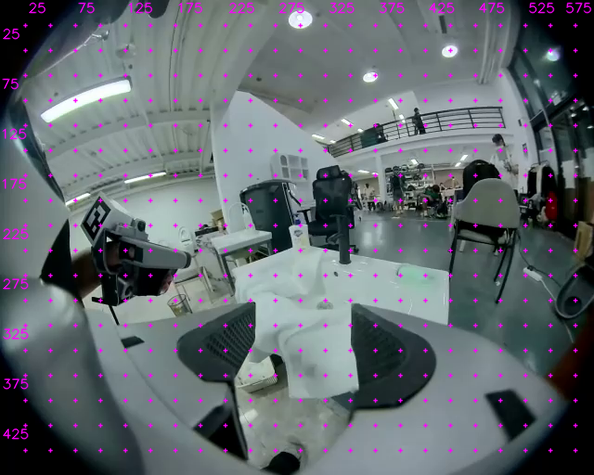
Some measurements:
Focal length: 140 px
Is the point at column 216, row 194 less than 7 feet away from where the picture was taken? No
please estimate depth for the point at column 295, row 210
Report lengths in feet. ~6.2 feet
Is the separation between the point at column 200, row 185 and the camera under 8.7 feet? No
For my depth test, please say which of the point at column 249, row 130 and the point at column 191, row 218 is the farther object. The point at column 191, row 218
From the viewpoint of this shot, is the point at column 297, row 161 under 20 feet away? Yes
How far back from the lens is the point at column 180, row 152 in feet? ~8.7 feet
